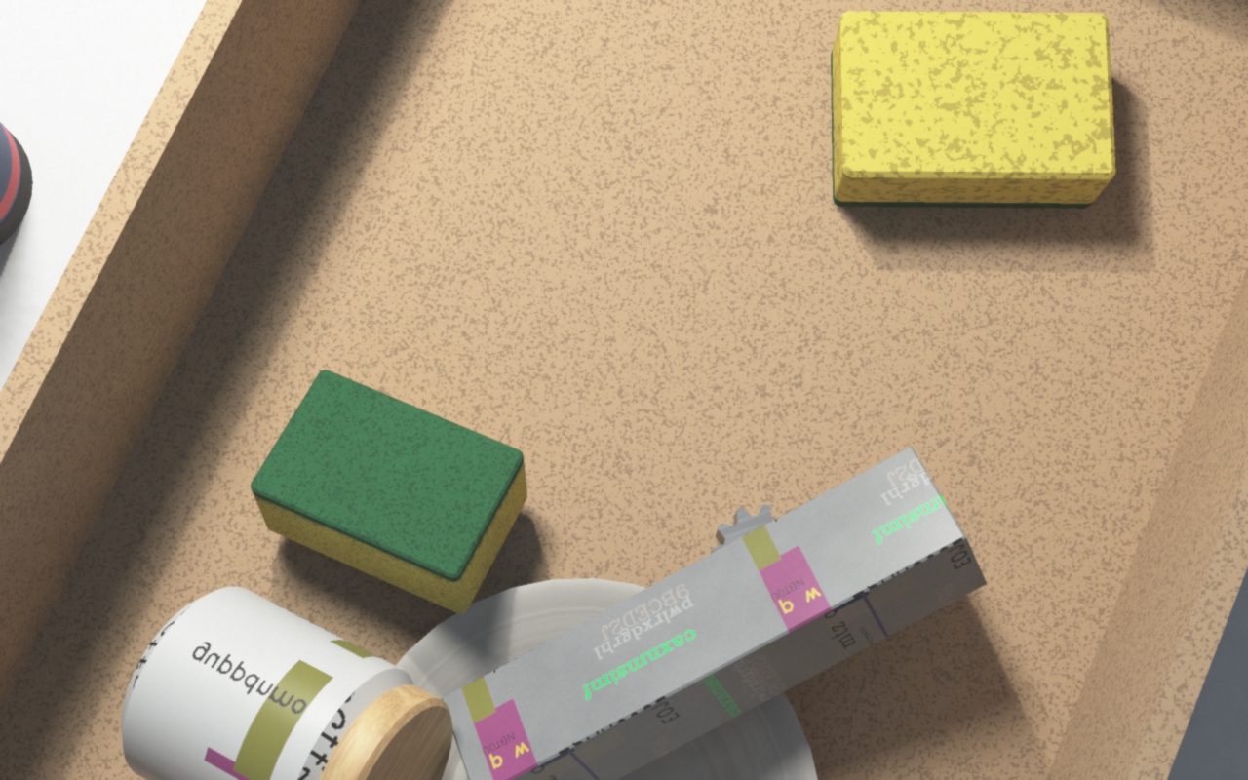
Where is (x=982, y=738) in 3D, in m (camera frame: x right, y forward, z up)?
(0.137, 0.702, -0.134)

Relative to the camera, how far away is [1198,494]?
65.5 cm

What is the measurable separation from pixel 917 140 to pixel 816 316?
3.19 inches

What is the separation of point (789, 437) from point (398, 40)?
0.231m

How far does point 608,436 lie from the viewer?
2.383ft

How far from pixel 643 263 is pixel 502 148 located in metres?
0.075

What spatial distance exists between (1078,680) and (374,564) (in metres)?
0.273

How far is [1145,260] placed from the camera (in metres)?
0.740

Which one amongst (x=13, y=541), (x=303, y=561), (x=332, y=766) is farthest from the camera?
(x=303, y=561)

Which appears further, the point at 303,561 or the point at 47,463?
the point at 303,561

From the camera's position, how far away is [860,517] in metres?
0.647

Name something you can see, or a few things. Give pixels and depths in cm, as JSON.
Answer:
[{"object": "sponge", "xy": [971, 109], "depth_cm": 71.0}]

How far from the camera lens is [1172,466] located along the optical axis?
2.352 feet

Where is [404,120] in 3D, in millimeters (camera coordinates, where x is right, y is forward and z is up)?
(-90, 753, 111)

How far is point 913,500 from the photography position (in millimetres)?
643

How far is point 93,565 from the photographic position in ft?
2.353

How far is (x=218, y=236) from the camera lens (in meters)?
0.719

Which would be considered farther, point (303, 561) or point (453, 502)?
point (303, 561)
